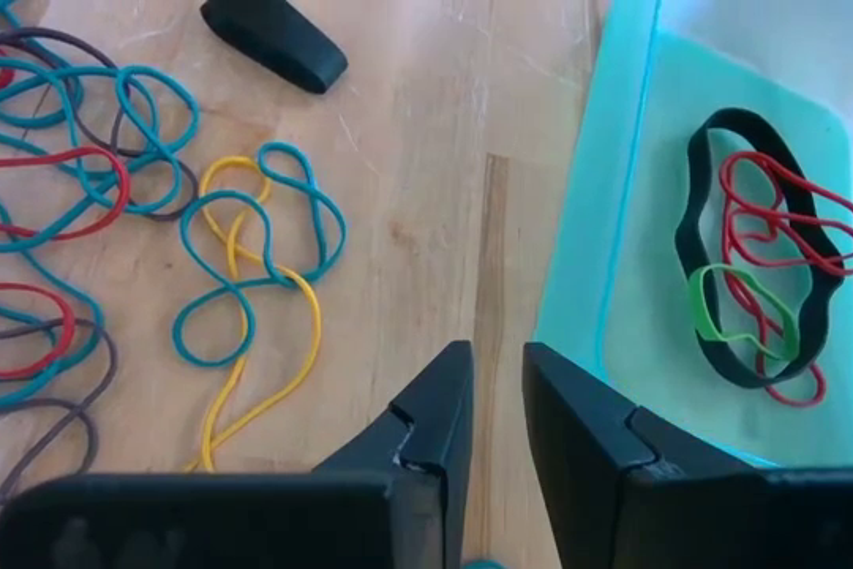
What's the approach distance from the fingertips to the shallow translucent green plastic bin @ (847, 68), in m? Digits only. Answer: 0.219
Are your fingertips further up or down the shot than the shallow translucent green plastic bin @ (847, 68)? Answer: down
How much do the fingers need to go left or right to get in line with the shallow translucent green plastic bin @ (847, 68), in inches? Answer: 8.3 to the right
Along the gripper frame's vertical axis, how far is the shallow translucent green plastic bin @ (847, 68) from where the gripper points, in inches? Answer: 2.6 up
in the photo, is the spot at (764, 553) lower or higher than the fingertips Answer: lower
